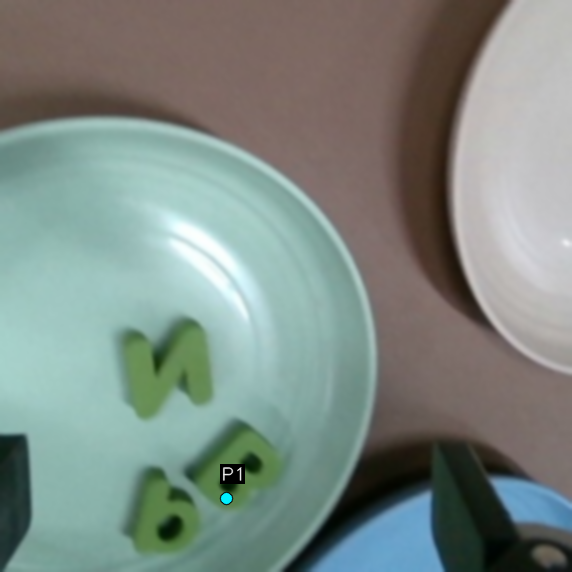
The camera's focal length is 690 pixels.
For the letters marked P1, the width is 30mm.
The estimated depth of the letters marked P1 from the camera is 267mm.
